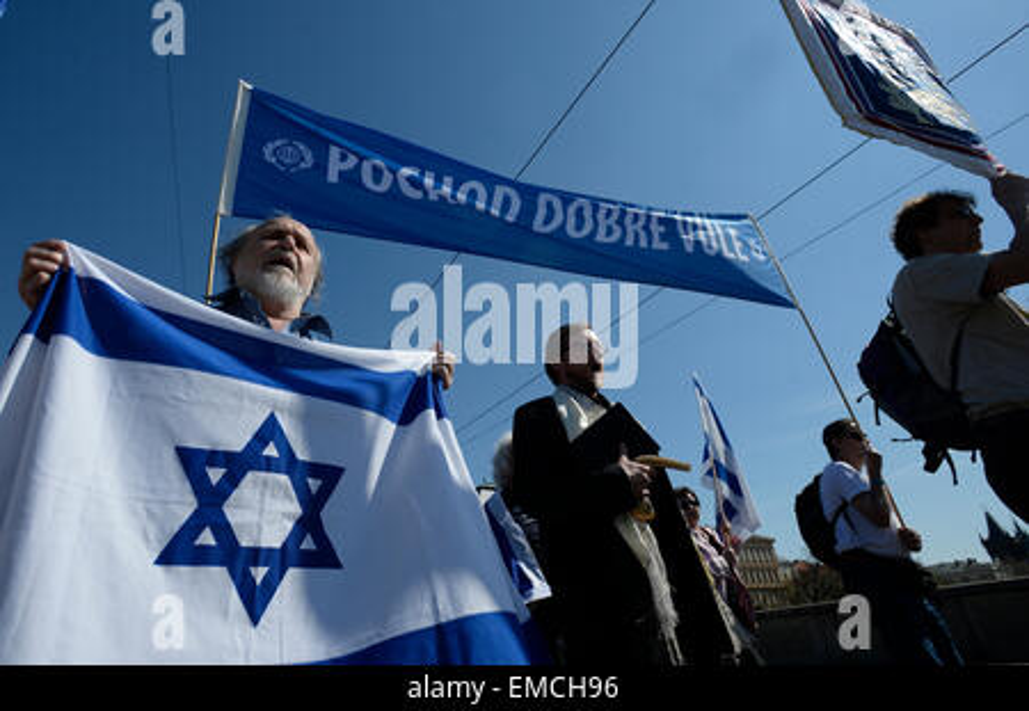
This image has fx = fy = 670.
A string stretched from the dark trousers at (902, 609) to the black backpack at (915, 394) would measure 3.5 ft.
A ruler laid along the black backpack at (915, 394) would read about 1.7 ft.
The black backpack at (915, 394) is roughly 1.2 ft across.
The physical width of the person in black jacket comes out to 1.4 ft.
